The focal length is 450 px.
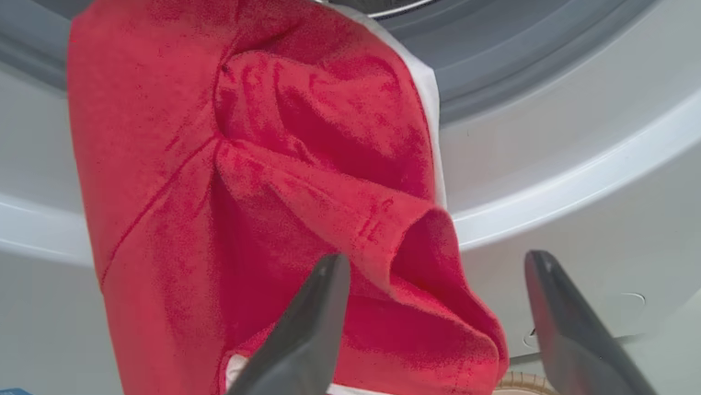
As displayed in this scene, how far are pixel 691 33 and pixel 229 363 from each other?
0.769 ft

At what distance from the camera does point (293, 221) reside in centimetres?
17.0

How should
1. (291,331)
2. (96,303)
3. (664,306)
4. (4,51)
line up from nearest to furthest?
(291,331) → (4,51) → (96,303) → (664,306)

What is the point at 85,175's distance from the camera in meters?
0.160

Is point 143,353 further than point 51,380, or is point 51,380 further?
point 51,380

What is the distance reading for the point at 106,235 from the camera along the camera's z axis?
163mm

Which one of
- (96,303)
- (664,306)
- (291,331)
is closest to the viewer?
(291,331)

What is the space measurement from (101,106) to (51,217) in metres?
0.079

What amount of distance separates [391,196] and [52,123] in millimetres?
128

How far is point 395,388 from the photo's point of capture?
192mm

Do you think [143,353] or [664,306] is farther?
[664,306]

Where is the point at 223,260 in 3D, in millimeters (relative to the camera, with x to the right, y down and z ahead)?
(-46, 24, 178)

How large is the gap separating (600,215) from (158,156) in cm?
21.3

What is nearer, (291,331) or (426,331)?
(291,331)

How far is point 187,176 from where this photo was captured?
0.538ft

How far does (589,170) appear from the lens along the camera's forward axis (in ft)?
0.703

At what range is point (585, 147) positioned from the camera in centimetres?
21.0

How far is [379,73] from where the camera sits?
0.560 ft

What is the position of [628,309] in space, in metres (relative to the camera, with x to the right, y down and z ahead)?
(0.235, 0.097, 0.348)

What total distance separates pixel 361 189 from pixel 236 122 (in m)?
0.051

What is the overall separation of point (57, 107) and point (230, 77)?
6.3 cm

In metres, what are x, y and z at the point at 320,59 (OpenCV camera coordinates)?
(-0.011, -0.053, 0.180)

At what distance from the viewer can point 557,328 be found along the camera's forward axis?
0.238 feet
